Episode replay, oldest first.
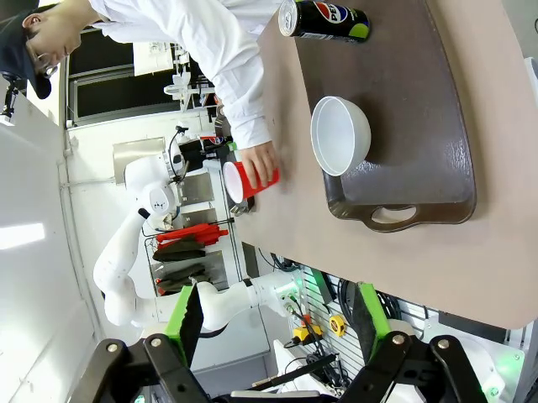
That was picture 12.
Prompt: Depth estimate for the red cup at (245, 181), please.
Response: 0.68 metres

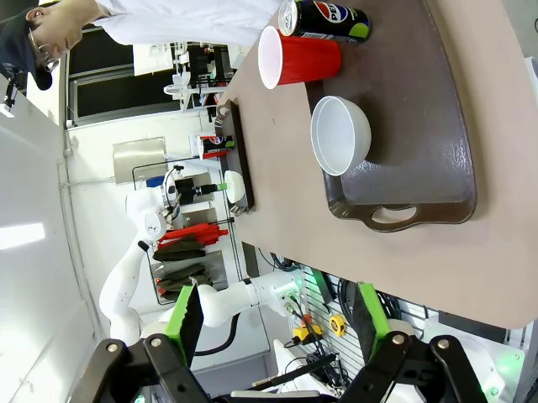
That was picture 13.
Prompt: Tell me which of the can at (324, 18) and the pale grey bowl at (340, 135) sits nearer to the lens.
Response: the can

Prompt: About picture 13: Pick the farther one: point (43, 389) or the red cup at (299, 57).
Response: point (43, 389)

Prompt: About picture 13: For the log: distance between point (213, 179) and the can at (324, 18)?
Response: 4.39 metres

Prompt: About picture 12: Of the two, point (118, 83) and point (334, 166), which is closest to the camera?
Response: point (334, 166)

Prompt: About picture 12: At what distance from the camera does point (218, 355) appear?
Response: 4.51 metres

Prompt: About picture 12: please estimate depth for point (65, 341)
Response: 2.93 metres

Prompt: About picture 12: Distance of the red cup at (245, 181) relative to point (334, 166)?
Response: 0.28 metres

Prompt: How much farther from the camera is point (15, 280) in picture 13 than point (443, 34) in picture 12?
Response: 1.97 metres

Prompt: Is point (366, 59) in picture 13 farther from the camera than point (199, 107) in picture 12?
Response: no

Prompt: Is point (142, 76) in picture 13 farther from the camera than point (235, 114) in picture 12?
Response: yes

